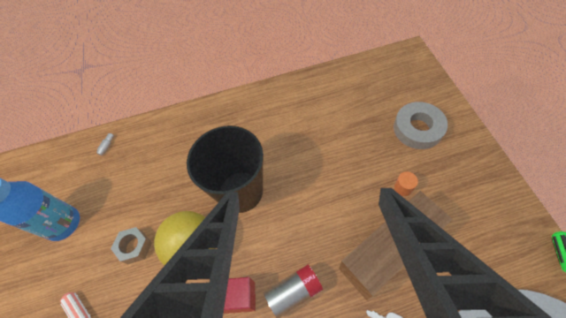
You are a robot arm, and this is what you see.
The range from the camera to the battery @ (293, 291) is 37.0 cm.
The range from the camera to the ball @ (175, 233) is 37.2 cm.
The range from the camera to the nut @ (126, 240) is 43.8 cm.
